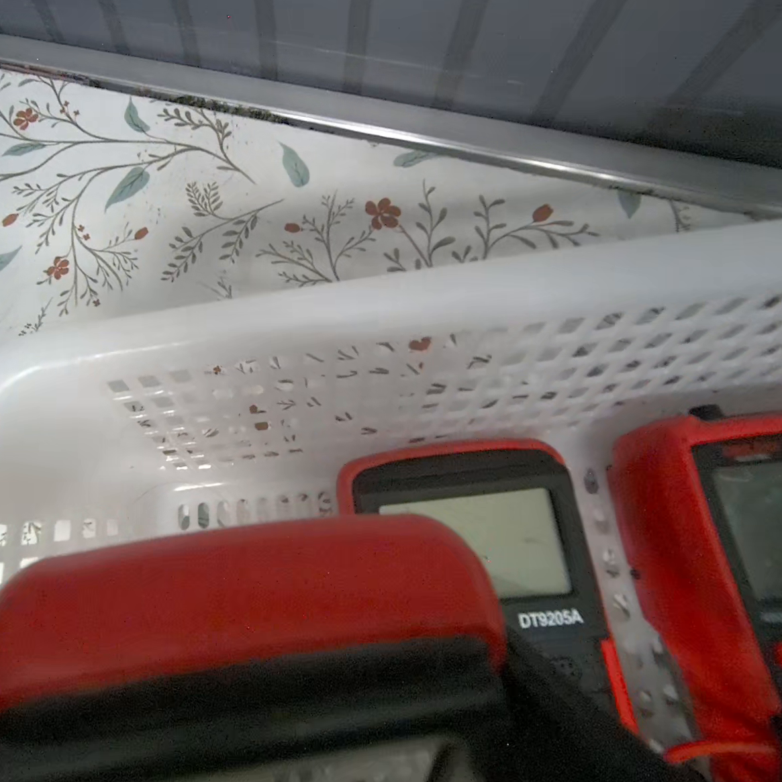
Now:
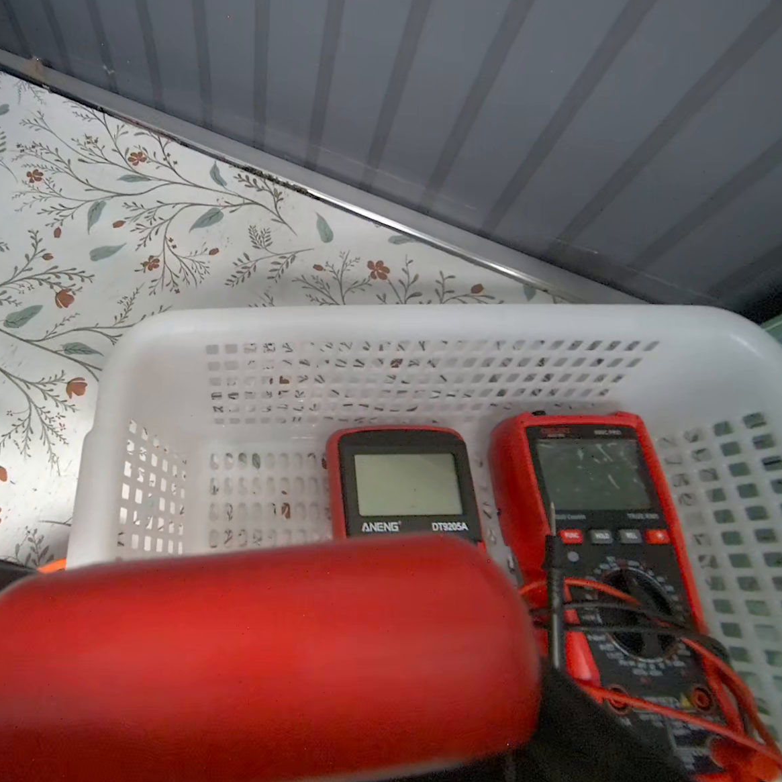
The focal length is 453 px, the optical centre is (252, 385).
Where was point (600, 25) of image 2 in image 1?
out of view
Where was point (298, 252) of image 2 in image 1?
[261, 210]
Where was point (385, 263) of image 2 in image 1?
[392, 201]
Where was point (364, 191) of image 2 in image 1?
[350, 95]
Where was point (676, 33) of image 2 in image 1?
out of view
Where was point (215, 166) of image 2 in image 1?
[132, 105]
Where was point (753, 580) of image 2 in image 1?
out of view
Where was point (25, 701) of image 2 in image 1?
moved
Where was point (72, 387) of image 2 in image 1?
out of view
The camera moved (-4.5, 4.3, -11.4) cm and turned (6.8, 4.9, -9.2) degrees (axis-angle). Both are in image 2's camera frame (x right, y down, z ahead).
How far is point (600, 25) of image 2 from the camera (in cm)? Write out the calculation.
Same point in image 1: out of view, so can't triangulate
Estimated depth: about 26.4 cm
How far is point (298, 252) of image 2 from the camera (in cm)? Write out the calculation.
Same point in image 1: (261, 210)
Lens distortion: small, but non-square pixels can throw off triangulation
Estimated depth: about 38.7 cm
